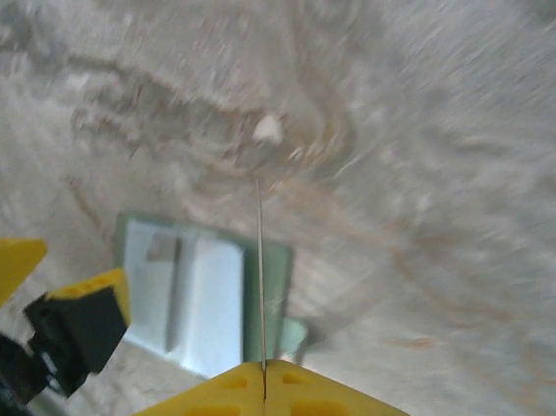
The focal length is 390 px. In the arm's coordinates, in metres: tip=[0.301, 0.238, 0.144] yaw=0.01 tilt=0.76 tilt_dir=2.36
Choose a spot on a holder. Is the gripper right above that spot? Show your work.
Holder: pixel (202, 294)
Spot straight below the gripper: (399, 316)
Error right in the image ≈ -0.128 m
Error up in the image ≈ 0.008 m
Image right, in the arm's axes = (cos(yaw), sin(yaw)) = (cos(0.01), sin(0.01)) = (1.000, 0.010)
Image up, in the arm's axes = (-sin(yaw), cos(yaw)) = (-0.010, 1.000)
Move = error right × image right + error up × image up = -0.128 × (1.000, 0.010) + 0.008 × (-0.010, 1.000) = (-0.128, 0.007) m
Goal = tip + move = (0.301, 0.238) + (-0.128, 0.007) = (0.173, 0.245) m
Length of the move = √((-0.128)² + 0.007²) = 0.128 m
Lined up (within 0.02 m)? 0.128 ≥ 0.02, so no
